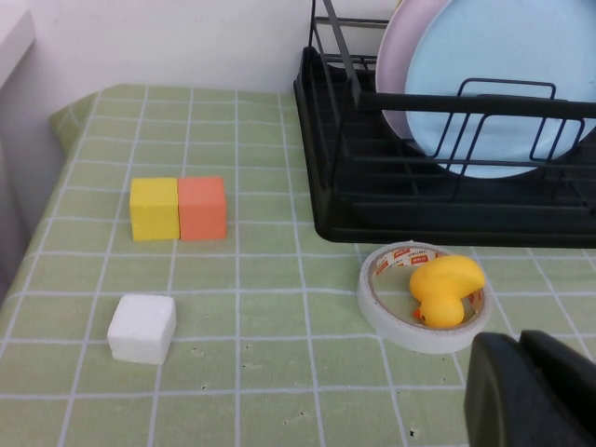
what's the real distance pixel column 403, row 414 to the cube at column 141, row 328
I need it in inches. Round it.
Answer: My estimate is 7 inches.
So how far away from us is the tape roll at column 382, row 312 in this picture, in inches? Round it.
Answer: It's 15 inches away.
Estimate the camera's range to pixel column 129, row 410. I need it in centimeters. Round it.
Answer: That's 33 centimeters.
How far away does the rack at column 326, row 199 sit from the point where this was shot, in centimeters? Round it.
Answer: That's 46 centimeters.
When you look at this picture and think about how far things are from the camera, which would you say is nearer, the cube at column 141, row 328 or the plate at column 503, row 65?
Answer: The cube is in front.
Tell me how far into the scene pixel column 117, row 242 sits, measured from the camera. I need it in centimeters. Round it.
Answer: It's 45 centimeters away.
